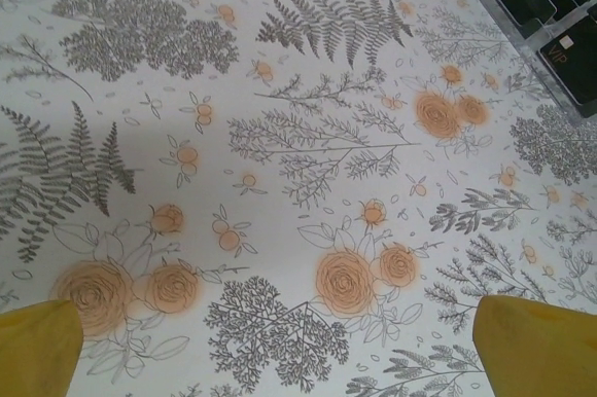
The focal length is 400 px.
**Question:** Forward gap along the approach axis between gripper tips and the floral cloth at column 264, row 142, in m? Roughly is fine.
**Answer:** Approximately 0.19 metres.

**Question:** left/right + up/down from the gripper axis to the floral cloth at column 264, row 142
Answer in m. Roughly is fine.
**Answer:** Left: 0.01 metres / down: 0.03 metres.

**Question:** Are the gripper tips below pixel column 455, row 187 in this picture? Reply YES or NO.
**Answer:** YES.

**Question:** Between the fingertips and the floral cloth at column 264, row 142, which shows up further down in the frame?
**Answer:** The fingertips.

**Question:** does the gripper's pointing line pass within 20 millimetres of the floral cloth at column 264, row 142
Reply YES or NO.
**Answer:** NO

